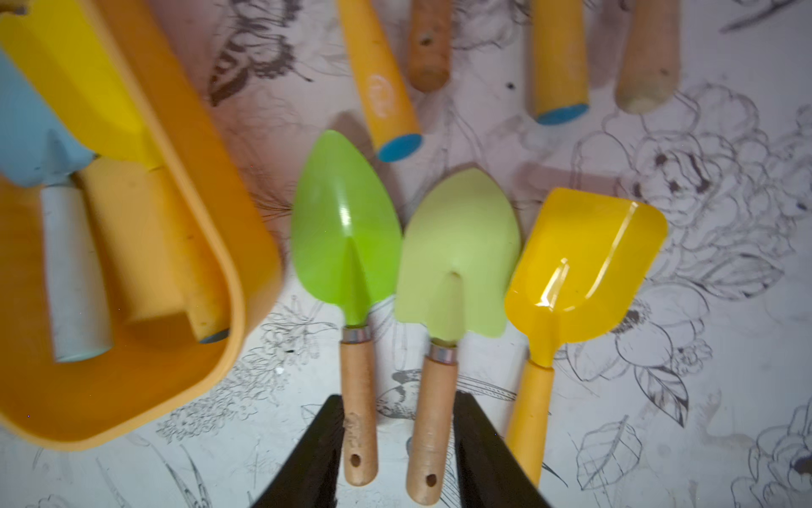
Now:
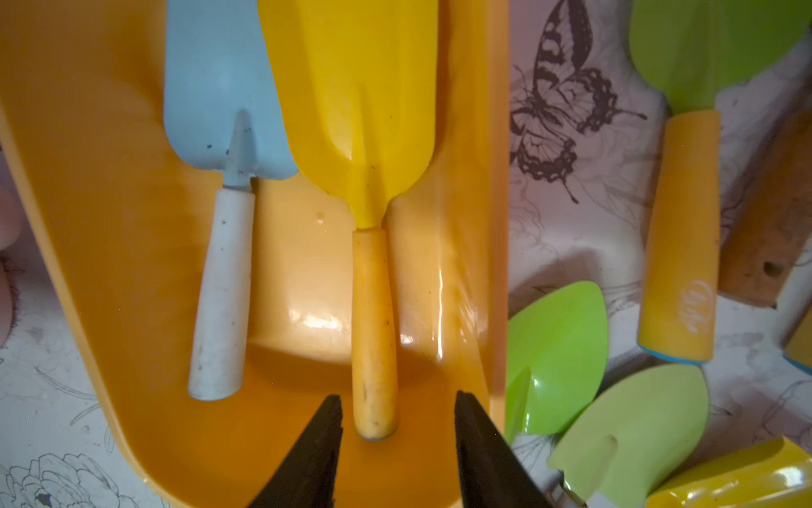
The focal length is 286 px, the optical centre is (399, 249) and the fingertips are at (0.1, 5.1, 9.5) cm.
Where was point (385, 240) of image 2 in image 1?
[171, 175]
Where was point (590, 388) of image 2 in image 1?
[394, 228]
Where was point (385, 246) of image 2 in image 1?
[172, 178]
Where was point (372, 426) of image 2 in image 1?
[200, 327]
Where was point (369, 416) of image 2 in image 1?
[195, 319]
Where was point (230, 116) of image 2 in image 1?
[43, 137]
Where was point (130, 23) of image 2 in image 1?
out of view
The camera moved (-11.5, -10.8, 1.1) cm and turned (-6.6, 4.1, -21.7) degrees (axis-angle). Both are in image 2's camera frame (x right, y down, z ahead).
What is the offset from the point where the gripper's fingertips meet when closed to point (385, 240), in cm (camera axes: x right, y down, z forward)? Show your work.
Same point in image 1: (171, 175)
Lens distortion: small
Corrected for the turn = (171, 175) rotated by (6.6, -4.1, 21.7) degrees = (178, 39)
Parallax in x = 178 - 385 = -207 px
Pixels from centre = 178 - 399 = -221 px
Depth = (focal length * move right - pixels from centre * move ahead) / parallax = (286 * (-11.5) - (-221) * 1.1) / (-207) = (-3289 - (-243.1)) / (-207) = -3045.9 / (-207) = 14.7 cm
Right of the camera = (x - centre x) * depth / focal length = (385 - 399) * 14.7 / 286 = -0.7 cm
Down from the camera = (y - centre y) * depth / focal length = (240 - 249) * 14.7 / 286 = -0.5 cm
From the fingertips = (right, down, depth) - fingertips = (-0.7, -0.5, 14.7) - (0.1, 5.1, 9.5) = (-0.8, -5.6, 5.2) cm
Would the fingertips close on that exact spot? no
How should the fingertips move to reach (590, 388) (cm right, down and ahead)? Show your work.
Same point in image 1: (394, 228)
Lens distortion: small
Corrected for the turn = (394, 228) rotated by (6.6, -4.1, 21.7) degrees = (388, 191)
Parallax in x = 388 - 590 = -202 px
Pixels from centre = 388 - 399 = -11 px
Depth = (focal length * move right - pixels from centre * move ahead) / parallax = (286 * (-11.5) - (-11) * 1.1) / (-202) = (-3289 - (-12.1)) / (-202) = -3276.9 / (-202) = 16.2 cm
Right of the camera ~ 10.9 cm
Down from the camera ~ 7.4 cm
From the fingertips = (right, down, depth) - fingertips = (10.9, 7.4, 16.2) - (0.1, 5.1, 9.5) = (10.8, 2.3, 6.7) cm
Would the fingertips close on that exact spot? no
